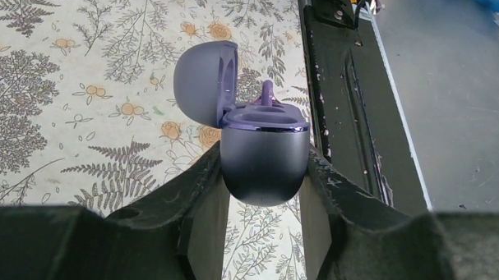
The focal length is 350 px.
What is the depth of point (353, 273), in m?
0.056
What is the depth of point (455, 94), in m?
0.555
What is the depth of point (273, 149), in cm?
9.8
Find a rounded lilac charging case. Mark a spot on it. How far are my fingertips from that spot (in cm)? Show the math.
Where the fingertips would meet: pixel (264, 150), depth ≈ 14.9 cm
Rounded lilac charging case: pixel (264, 125), depth ≈ 9.8 cm
Forward = object depth − fingertip depth = 9.8 − 14.9 = -5.1 cm
Right of the fingertips ≈ 0.1 cm
Down from the fingertips ≈ -1.3 cm
Straight-line distance = √(forward² + right² + down²) = √((-5.1)² + 0.1² + (-1.3)²) = 5.3 cm
